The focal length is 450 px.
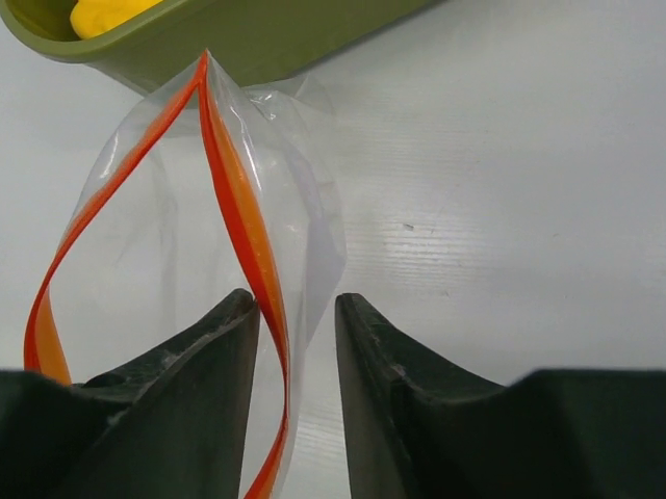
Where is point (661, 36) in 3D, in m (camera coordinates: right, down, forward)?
(0.251, -0.163, 0.357)

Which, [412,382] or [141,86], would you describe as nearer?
[412,382]

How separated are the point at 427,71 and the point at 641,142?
172mm

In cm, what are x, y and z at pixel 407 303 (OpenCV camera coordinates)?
(6.0, 4.4, 37.0)

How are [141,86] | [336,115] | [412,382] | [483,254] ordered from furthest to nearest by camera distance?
[336,115]
[483,254]
[141,86]
[412,382]

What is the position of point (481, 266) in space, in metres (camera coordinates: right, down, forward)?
(0.116, 0.014, 0.363)

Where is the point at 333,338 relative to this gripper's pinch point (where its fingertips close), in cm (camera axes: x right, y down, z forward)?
(1.3, 5.7, 22.9)

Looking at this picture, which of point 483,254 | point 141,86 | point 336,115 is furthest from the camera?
point 336,115

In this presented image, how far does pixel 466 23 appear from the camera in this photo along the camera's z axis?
38.7cm

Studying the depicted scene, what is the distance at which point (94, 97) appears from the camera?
1.485 ft

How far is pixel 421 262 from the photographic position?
37.1cm

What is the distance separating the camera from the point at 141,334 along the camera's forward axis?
412mm

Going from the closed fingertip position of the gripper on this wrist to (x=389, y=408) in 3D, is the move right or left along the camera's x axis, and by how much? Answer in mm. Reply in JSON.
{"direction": "right", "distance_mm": 21}

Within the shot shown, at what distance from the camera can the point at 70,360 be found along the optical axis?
42.4 cm

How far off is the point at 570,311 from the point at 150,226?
36.9 cm

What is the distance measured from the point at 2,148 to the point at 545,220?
551 mm

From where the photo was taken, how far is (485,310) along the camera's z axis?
35.8 cm

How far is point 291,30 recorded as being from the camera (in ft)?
1.028

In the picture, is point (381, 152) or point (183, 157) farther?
point (183, 157)

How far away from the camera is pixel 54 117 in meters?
0.460

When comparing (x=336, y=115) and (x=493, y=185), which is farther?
(x=336, y=115)

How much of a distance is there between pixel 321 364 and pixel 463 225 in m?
0.164

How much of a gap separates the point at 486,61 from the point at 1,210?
50.8 centimetres

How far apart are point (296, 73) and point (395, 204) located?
0.501ft

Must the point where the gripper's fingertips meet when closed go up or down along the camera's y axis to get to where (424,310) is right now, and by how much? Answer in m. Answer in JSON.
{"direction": "down", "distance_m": 0.031}

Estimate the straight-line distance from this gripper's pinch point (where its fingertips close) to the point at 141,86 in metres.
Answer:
0.235

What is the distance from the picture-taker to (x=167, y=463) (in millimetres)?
54
